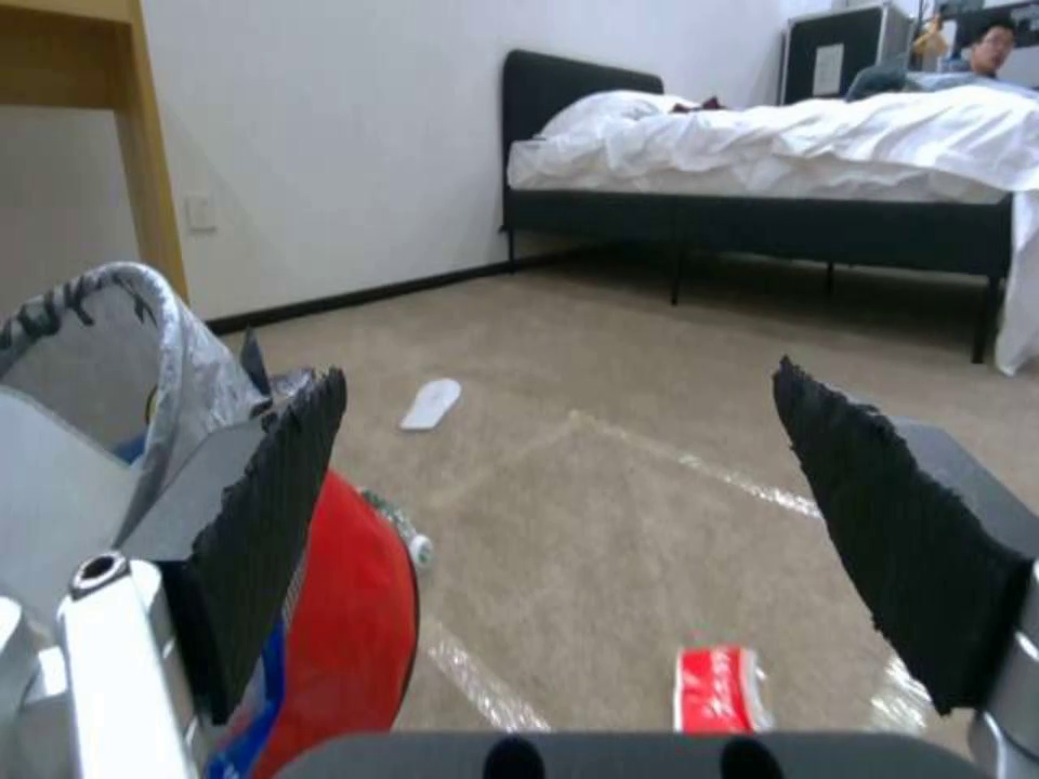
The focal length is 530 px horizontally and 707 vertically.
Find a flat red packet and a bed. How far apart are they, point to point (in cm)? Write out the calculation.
Flat red packet: pixel (719, 686), depth ≈ 54.5 cm
Bed: pixel (780, 161), depth ≈ 174.4 cm
Gap in the image plane ≈ 102.4 cm
Depth gap = 174.4 - 54.5 = 119.9 cm
Straight-line distance = √(gap in the image plane² + depth gap²) = √(102.4² + 119.9²) = 157.7 cm
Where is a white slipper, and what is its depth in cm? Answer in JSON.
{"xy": [430, 405], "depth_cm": 130.3}
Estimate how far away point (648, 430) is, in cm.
115.1
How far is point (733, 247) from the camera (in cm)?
194.8
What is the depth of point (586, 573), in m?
0.76
